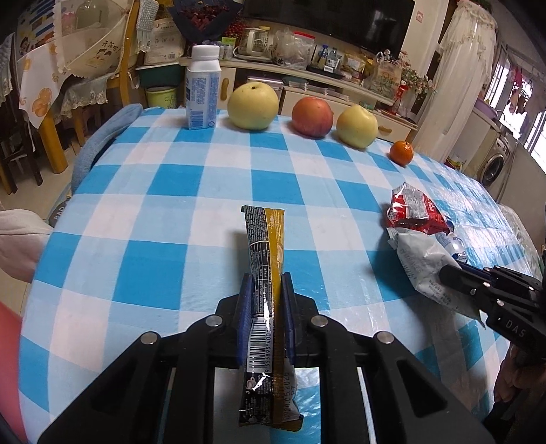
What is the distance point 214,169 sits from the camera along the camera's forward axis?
23.8 centimetres

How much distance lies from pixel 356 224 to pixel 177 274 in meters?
0.186

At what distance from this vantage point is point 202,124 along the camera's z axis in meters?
0.298

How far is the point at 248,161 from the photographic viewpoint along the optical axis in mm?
260

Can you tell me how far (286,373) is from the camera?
8.5 centimetres

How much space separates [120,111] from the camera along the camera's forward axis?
0.921 feet

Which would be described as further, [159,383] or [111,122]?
[111,122]

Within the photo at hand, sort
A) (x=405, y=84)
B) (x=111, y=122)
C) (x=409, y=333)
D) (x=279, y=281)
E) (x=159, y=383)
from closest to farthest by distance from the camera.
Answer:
(x=159, y=383) < (x=279, y=281) < (x=409, y=333) < (x=111, y=122) < (x=405, y=84)

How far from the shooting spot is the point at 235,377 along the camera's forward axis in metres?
0.107

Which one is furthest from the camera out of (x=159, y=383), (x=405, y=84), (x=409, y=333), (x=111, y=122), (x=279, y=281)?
(x=405, y=84)

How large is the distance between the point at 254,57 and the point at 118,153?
1.164m

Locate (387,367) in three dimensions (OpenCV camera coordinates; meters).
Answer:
(0.036, 0.045, 0.048)

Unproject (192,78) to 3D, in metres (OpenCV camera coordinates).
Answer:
(-0.111, -0.201, 0.236)

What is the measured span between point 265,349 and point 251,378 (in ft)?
0.054

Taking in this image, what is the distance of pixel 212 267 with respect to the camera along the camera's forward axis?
15.8cm

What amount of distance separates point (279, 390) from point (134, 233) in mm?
165

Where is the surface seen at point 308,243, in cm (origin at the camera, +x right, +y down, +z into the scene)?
(3.2, 2.0, 19.3)

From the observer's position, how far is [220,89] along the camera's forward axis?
1072 mm

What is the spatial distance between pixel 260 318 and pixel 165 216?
0.436 ft

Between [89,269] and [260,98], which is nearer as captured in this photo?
[89,269]

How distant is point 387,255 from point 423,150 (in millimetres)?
1817

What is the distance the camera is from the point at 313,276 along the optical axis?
0.561 ft

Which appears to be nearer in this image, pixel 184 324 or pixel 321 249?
pixel 184 324
